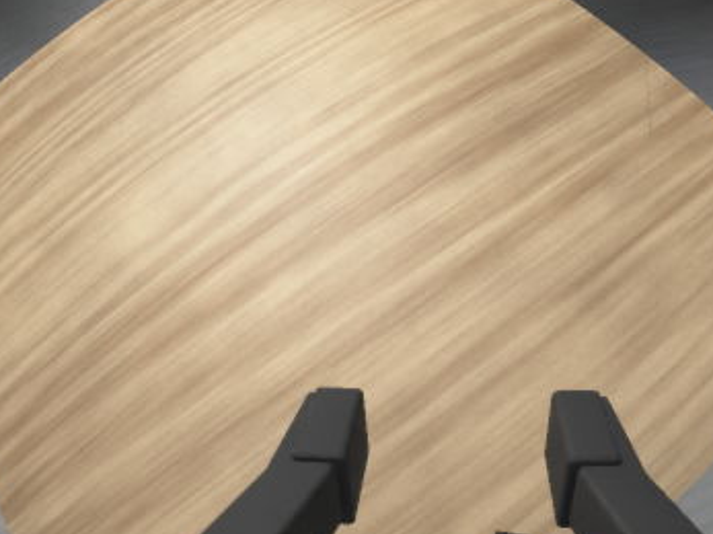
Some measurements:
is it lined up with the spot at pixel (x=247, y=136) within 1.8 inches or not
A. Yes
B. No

B

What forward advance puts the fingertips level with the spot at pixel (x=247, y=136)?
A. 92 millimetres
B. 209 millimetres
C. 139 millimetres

A

